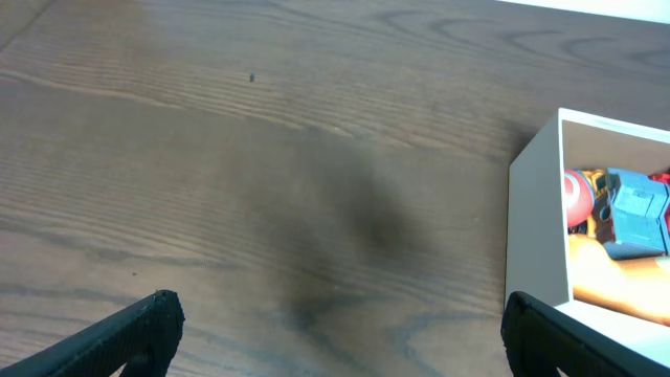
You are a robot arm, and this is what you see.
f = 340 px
the red ball at 580,197 side-to-side offset from the fingertips - Right by 22.6 cm
the orange toy at 624,286 along-axis offset from fingertips - 14.3 cm
left or right from the fingertips to the orange toy at 624,286 - Right
fingers to the red ball at 580,197 forward along the gripper's pointing direction - 20.8 cm
